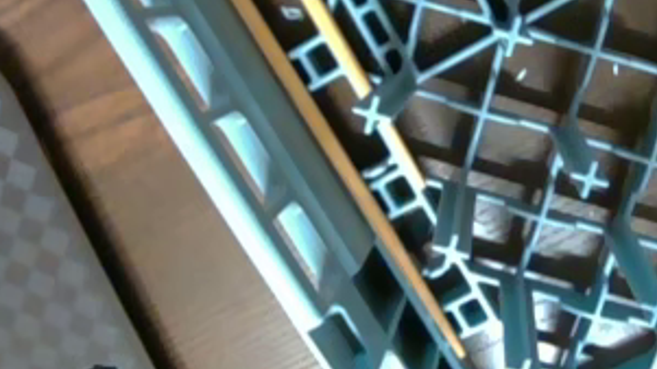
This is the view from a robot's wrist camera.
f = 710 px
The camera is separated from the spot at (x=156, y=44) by 24 centimeters.
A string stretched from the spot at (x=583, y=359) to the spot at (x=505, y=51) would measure 16 centimeters.
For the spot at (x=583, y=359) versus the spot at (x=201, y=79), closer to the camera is the spot at (x=201, y=79).
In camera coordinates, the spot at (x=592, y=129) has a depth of 30 centimeters.
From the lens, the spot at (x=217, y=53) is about 28 centimeters away.
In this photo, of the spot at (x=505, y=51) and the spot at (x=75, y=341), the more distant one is the spot at (x=75, y=341).
